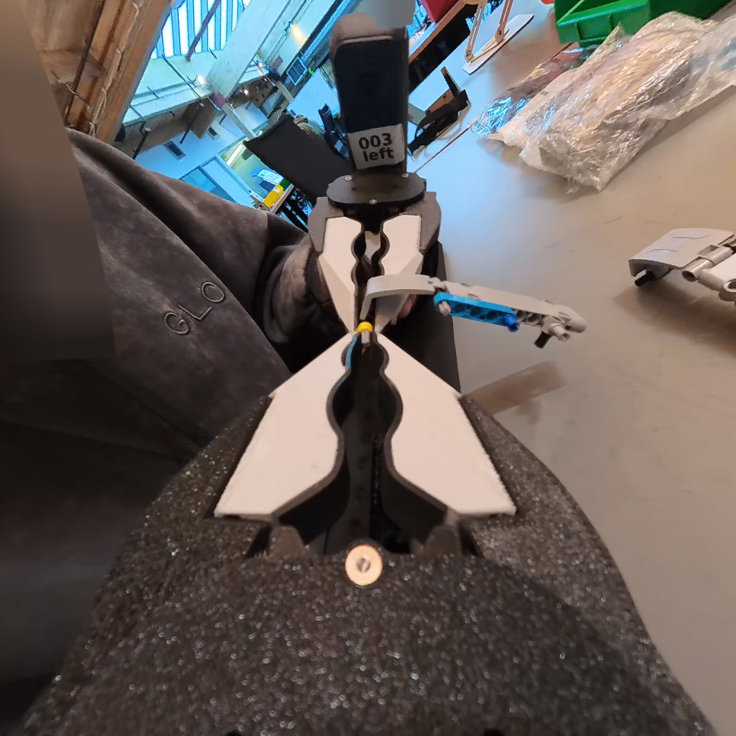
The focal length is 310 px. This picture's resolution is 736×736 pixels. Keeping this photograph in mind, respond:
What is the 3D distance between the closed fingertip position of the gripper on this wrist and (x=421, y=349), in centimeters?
12.4

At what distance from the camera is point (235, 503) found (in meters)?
0.065

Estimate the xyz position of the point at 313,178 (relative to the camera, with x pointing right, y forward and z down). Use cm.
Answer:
(-20.0, 114.0, -70.1)

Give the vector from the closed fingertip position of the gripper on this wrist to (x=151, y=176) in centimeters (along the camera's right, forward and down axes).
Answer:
(-20.9, 14.8, -17.2)

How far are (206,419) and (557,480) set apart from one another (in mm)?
247

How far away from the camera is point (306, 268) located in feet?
1.126

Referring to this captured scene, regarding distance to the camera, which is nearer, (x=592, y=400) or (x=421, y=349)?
(x=592, y=400)

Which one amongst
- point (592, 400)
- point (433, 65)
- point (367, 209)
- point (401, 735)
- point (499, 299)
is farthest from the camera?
point (433, 65)

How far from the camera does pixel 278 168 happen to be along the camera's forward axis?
107.4 centimetres

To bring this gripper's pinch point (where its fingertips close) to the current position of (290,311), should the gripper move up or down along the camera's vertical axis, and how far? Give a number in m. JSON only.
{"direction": "up", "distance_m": 0.052}

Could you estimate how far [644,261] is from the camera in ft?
0.556

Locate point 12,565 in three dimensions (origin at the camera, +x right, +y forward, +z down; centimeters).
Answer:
(-16.4, 14.2, 9.1)

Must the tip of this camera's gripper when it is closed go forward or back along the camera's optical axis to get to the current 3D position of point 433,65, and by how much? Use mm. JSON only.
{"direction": "forward", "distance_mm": 2186}

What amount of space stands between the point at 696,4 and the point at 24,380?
62.7cm

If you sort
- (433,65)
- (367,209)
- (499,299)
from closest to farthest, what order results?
(499,299) < (367,209) < (433,65)

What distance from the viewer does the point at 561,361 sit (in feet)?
0.634

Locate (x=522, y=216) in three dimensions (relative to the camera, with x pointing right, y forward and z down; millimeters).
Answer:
(156, 312, -153)

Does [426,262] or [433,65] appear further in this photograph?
[433,65]

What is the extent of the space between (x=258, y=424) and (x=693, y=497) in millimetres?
169

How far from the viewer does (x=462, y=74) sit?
0.922 meters

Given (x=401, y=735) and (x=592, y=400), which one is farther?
(x=592, y=400)

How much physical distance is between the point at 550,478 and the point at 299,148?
57.37 inches

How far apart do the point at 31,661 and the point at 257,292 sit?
13.83 inches

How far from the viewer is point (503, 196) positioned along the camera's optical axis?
1.173ft

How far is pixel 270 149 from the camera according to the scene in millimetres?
1101

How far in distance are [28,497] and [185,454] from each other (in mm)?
79

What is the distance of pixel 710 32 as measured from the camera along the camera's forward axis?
0.222 metres
